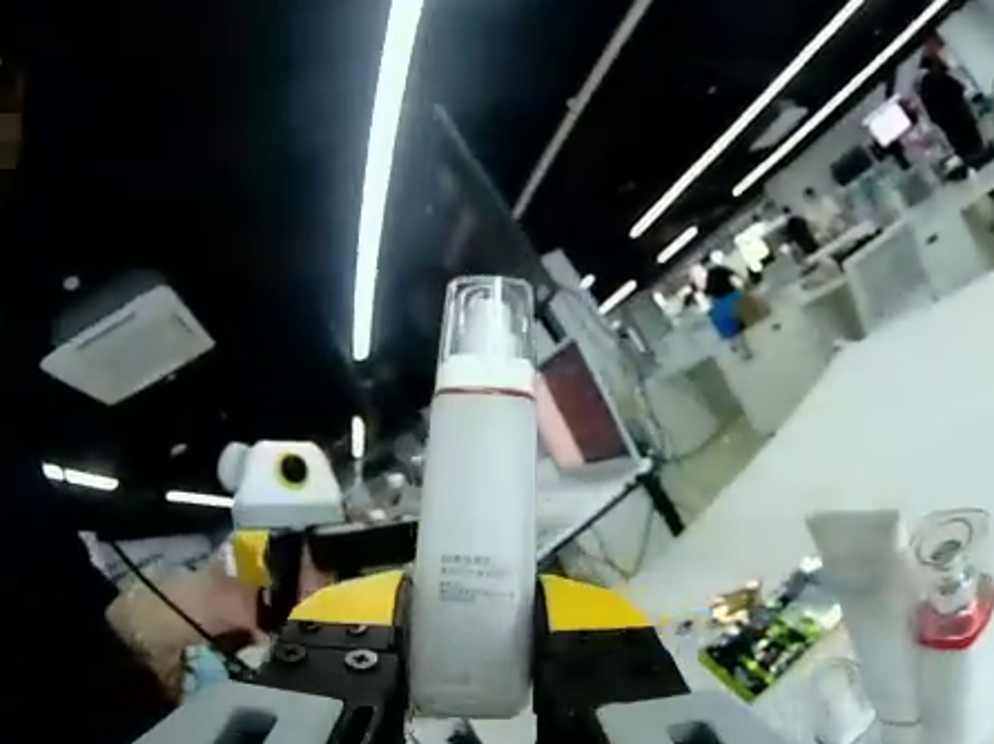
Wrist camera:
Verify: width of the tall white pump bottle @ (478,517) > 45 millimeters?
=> No
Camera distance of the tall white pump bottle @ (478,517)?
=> In this image, the depth of the tall white pump bottle @ (478,517) is roughly 101 millimeters.
